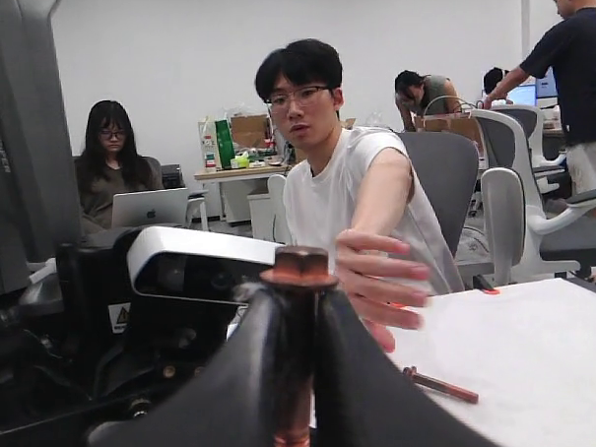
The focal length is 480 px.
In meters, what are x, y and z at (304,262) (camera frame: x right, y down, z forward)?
(0.002, 0.009, 0.112)

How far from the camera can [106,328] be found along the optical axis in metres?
0.245

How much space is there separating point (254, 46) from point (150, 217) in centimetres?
217.7

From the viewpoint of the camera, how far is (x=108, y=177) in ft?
7.228

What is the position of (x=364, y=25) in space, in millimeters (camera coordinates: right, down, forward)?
(527, -1563, 3728)

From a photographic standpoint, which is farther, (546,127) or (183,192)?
(546,127)

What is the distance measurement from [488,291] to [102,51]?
11.357 ft

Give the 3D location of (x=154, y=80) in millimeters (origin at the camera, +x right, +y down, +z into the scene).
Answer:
(-1065, -1062, 3530)

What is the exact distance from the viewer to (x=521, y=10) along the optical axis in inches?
157.53

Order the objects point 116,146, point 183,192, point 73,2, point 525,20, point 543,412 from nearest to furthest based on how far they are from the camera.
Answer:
point 543,412 → point 183,192 → point 116,146 → point 73,2 → point 525,20

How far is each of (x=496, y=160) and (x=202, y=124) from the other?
1608 millimetres

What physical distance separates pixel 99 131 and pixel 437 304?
1.910 meters

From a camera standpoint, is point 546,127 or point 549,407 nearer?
point 549,407

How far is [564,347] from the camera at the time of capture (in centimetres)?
53.9

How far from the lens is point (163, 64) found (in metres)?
3.519

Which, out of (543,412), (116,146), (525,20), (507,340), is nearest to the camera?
(543,412)

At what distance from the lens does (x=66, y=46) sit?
336.5 cm

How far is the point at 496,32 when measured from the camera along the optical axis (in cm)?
397.8

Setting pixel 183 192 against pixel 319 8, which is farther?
pixel 319 8

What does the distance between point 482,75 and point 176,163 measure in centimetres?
260.0

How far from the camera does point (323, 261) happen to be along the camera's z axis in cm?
11.5

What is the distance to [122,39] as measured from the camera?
3434 millimetres
